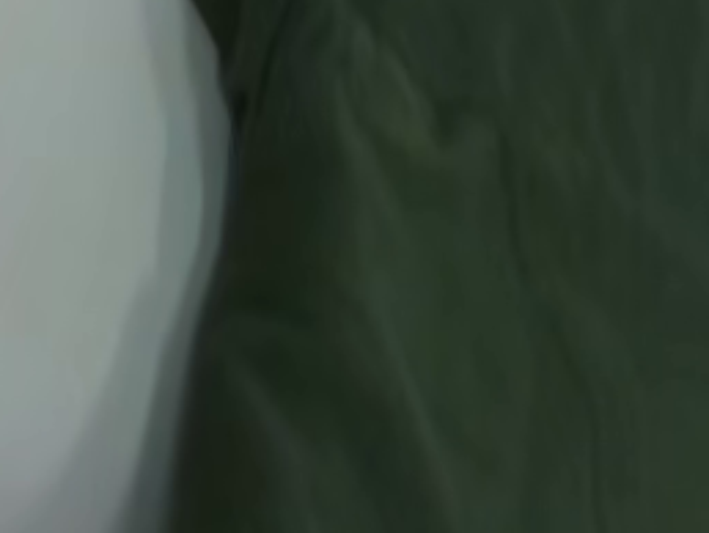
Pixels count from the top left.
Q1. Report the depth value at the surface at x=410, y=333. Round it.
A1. The camera is 0.27 m from the surface at x=410, y=333.

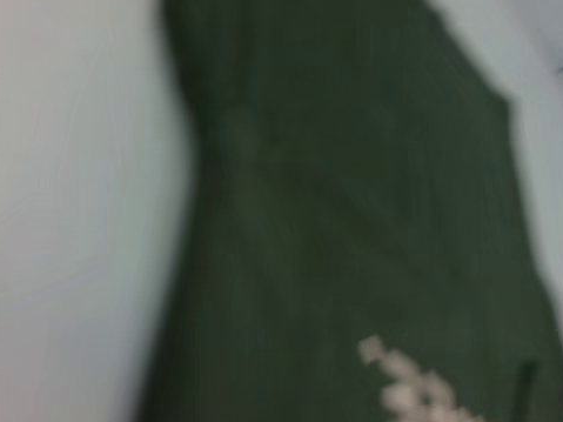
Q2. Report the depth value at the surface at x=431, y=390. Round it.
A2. The camera is 0.43 m from the surface at x=431, y=390.

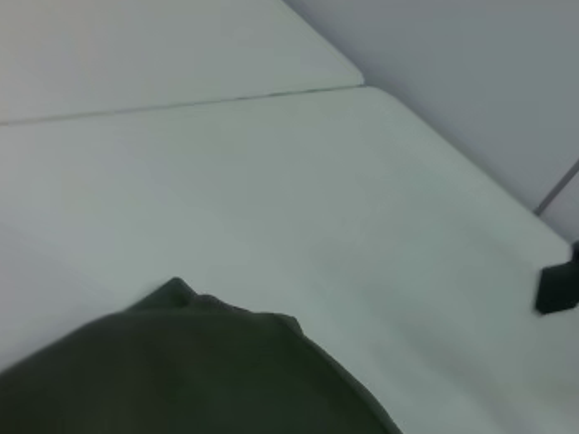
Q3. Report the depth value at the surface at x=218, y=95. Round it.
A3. The camera is 0.67 m from the surface at x=218, y=95.

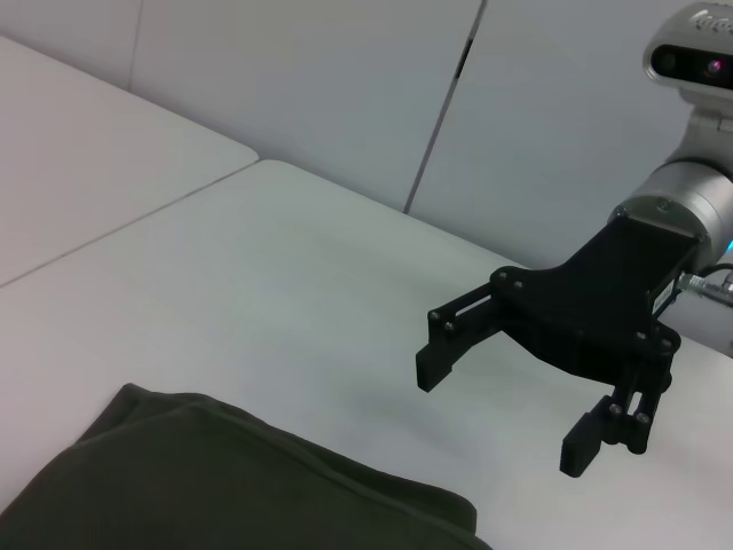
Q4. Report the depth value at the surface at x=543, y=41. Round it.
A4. The camera is 0.68 m from the surface at x=543, y=41.

